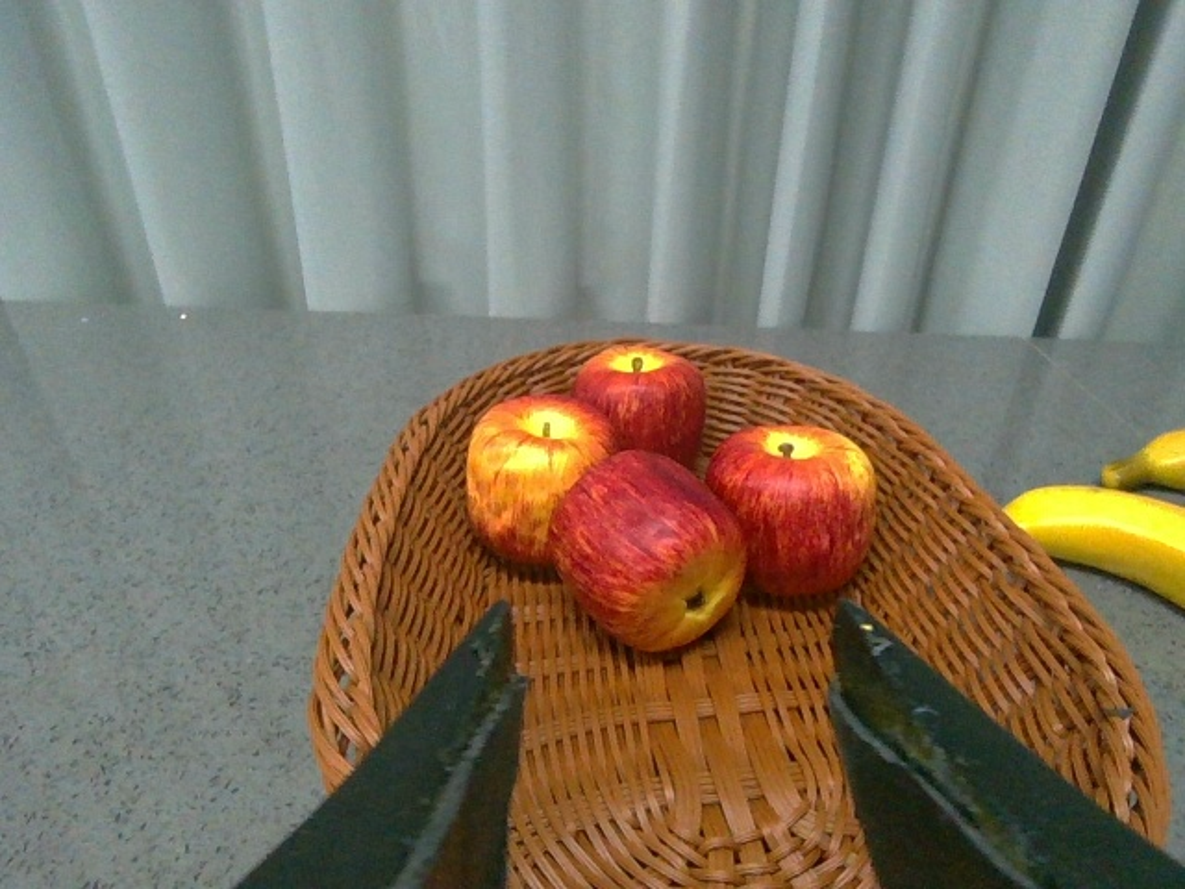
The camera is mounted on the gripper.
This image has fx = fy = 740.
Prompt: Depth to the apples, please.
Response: The apples appear at a camera distance of 25.5 cm.

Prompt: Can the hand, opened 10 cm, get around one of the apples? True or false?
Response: True.

